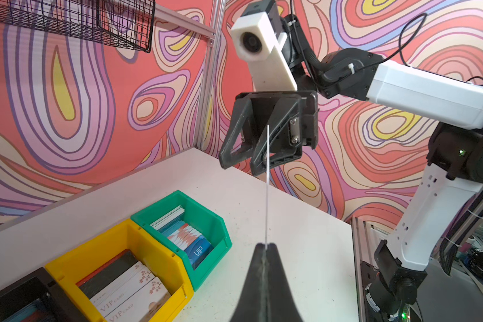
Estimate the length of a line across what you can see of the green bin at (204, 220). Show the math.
Real size ≈ 18.6 cm
Edges: (160, 200), (216, 264)
Apparent size = √((216 − 160)² + (264 − 200)²) = 85 px
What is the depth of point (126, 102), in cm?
55.9
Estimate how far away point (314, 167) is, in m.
0.751
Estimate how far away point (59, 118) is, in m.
0.434
